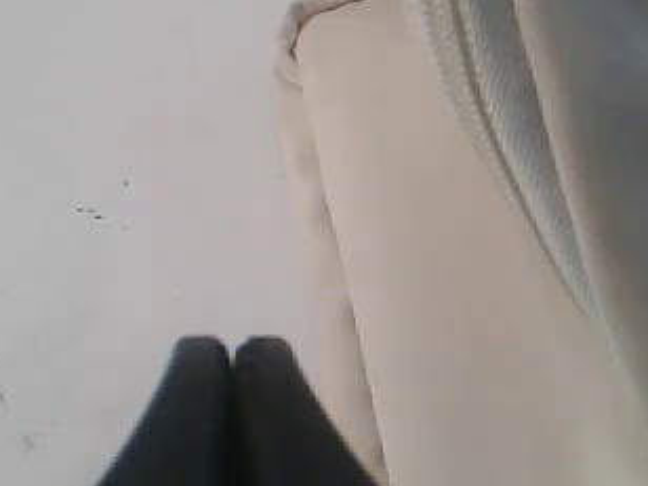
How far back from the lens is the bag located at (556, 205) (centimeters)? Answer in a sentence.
The bag located at (556, 205) has a depth from the camera of 16.4 centimetres.
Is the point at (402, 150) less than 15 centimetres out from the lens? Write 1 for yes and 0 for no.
0
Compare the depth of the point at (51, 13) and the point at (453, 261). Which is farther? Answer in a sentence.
From the camera's viewpoint, the farther of the point at (51, 13) and the point at (453, 261) is the point at (51, 13).
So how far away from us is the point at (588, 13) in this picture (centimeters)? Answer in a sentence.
Relative to the camera, the point at (588, 13) sits at a depth of 15.9 centimetres.
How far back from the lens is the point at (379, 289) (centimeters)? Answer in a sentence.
The picture puts the point at (379, 289) at a depth of 29.8 centimetres.
